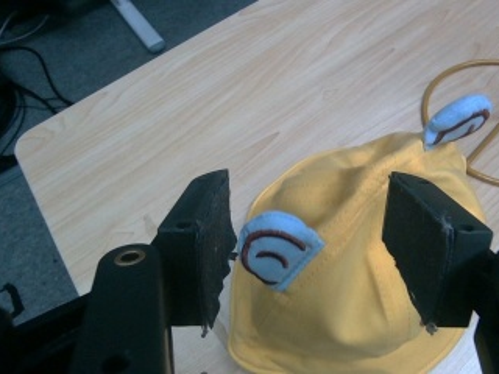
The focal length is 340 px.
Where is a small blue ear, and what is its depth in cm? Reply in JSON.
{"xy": [462, 117], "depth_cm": 17.1}
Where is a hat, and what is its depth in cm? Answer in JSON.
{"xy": [326, 318], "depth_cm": 17.7}
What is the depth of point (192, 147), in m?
0.355
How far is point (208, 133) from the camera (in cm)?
36.2
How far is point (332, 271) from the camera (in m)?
0.173
